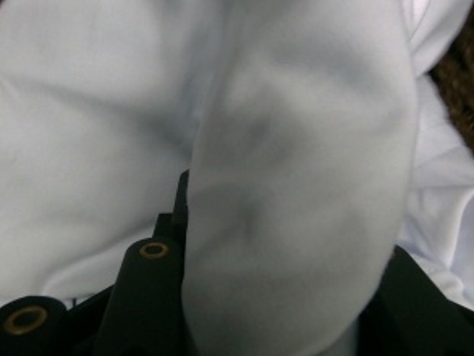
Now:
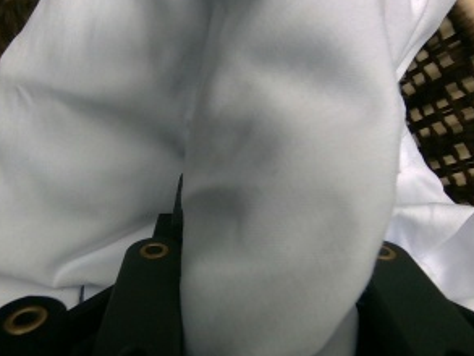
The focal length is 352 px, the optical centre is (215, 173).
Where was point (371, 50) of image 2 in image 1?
moved
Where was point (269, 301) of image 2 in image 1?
moved
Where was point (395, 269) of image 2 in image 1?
on the gripper
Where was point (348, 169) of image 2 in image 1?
moved
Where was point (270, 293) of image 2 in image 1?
moved
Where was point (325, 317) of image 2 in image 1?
moved
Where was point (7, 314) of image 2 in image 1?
on the gripper
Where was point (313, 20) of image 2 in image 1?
moved
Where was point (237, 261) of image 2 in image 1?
moved
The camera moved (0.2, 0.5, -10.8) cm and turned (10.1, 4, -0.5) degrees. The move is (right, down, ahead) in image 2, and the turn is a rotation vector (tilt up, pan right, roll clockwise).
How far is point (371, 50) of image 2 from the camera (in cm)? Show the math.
In image 1: it moved, so can't triangulate
Depth by eye ≈ 6.0 cm
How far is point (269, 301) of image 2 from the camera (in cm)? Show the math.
In image 1: it moved, so can't triangulate
Depth by eye ≈ 5.9 cm
